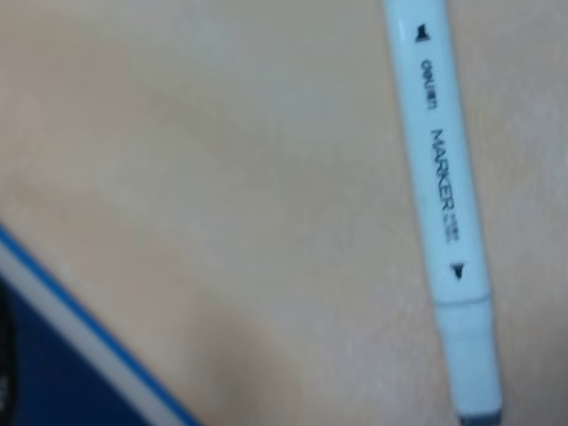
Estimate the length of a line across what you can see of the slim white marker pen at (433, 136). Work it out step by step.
Actual size ~ 1.4 cm
Opposite edges: (406, 141), (463, 132)
Size in the image = sqrt((463 - 406)**2 + (141 - 132)**2) = 58 px
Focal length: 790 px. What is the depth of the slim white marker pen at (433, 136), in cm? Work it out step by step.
Depth = focal length * actual size / size in the image = 790 * 1.4 / 58 = 19.1 cm
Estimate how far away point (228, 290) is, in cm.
21.4
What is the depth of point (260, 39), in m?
0.204
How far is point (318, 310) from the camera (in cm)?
21.6
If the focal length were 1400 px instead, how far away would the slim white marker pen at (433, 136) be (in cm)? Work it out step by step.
Depth = focal length * actual size / size in the image = 1400 * 1.4 / 58 = 33.8 cm
